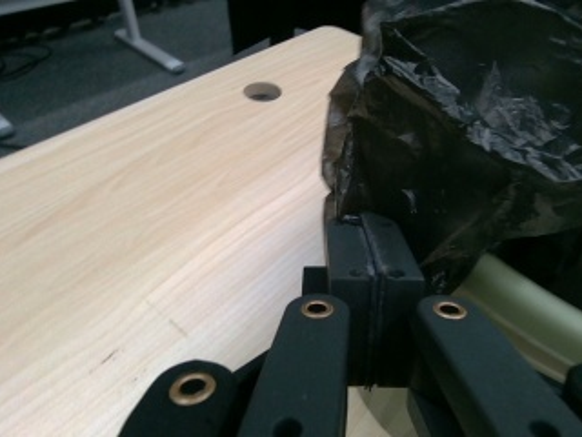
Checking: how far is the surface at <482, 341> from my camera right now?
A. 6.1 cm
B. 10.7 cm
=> A.
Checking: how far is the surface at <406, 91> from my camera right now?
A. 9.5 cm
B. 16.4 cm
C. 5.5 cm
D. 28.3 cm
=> A.
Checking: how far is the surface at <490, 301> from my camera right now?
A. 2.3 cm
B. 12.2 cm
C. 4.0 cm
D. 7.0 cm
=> B.
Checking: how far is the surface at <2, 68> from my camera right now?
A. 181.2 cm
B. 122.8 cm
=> A.
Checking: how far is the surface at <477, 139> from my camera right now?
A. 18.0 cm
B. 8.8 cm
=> B.
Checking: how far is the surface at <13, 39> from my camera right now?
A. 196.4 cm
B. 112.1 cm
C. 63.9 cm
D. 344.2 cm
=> A.
